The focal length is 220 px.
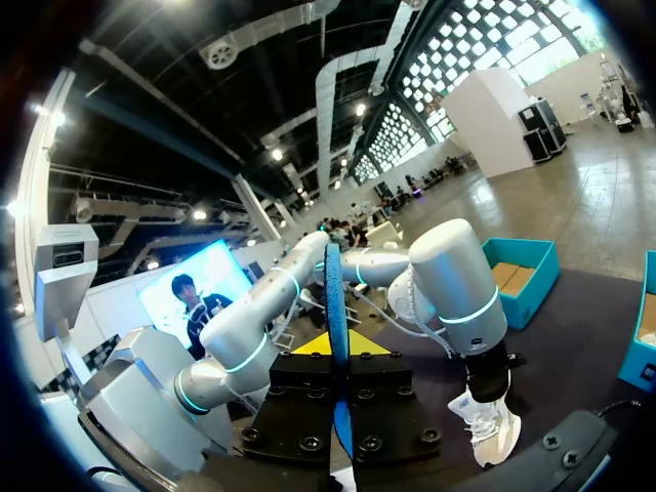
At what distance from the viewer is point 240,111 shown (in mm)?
3989

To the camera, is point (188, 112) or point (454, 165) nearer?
point (188, 112)

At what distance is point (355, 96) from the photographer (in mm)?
5644

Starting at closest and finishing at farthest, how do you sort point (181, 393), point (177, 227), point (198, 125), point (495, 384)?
1. point (495, 384)
2. point (181, 393)
3. point (198, 125)
4. point (177, 227)

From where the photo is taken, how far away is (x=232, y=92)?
10.883 feet

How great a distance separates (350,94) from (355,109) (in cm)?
81.8

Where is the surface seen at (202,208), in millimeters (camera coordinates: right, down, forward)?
(-4457, -1384, 5742)

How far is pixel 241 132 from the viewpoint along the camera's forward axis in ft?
15.42

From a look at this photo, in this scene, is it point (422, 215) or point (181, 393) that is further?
point (422, 215)

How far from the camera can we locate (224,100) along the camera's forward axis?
3416 mm

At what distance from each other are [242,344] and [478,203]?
16.066 feet

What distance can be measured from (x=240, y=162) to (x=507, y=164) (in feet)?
25.12

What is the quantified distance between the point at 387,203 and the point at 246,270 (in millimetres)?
5446

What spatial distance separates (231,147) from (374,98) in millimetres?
5057

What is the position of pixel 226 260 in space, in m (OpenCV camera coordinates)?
(-1.104, 0.084, 1.839)

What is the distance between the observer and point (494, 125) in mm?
3541

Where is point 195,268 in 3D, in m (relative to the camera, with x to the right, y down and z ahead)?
(-1.334, 0.145, 1.628)

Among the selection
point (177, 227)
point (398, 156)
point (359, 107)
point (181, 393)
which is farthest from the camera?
point (398, 156)

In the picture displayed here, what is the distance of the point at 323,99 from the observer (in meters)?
4.96

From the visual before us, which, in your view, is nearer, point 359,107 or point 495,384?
point 495,384

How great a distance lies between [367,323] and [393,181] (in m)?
6.36

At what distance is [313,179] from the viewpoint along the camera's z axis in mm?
8005

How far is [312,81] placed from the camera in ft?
13.84
